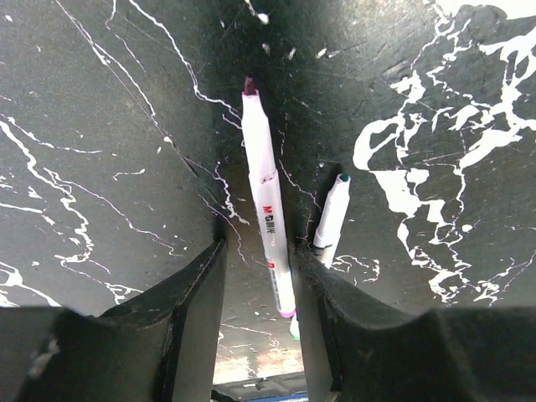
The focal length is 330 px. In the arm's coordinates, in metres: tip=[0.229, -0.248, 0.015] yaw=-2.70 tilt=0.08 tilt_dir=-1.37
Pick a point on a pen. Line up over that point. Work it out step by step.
Pen: pixel (263, 173)
Where the gripper would land: (258, 244)
Gap right in the picture ~ 0.003 m
Gap up in the picture ~ 0.051 m
Picture right, in the arm's axes = (cos(yaw), sin(yaw)) = (cos(-2.70), sin(-2.70)) = (-0.904, -0.427)
Picture up, in the arm's axes = (-sin(yaw), cos(yaw)) = (0.427, -0.904)
Move = gap right * picture right + gap up * picture up = 0.003 * (-0.904, -0.427) + 0.051 * (0.427, -0.904) = (0.019, -0.047) m
Target = tip + move = (0.229, -0.248) + (0.019, -0.047) = (0.248, -0.295) m
Length of the move = sqrt(0.019**2 + (-0.047)**2) = 0.051 m
Lined up already (within 0.02 m)? 0.051 >= 0.02, so no
